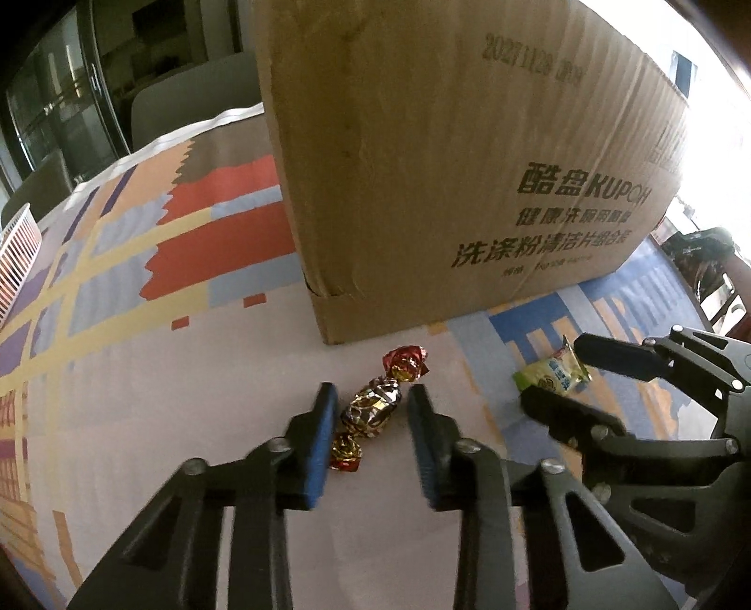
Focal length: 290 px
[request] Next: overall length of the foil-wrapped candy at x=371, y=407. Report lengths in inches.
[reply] Approximately 1.1 inches
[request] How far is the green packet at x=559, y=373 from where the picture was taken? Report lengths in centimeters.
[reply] Approximately 11.9 centimeters
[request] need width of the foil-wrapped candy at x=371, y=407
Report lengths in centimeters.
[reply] Approximately 1.6 centimeters
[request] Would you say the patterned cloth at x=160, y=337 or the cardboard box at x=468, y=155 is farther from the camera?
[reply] The patterned cloth
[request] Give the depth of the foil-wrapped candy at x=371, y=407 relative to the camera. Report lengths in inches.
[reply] Approximately 4.2 inches
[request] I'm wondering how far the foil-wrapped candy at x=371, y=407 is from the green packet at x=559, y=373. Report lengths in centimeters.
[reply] Approximately 9.3 centimeters
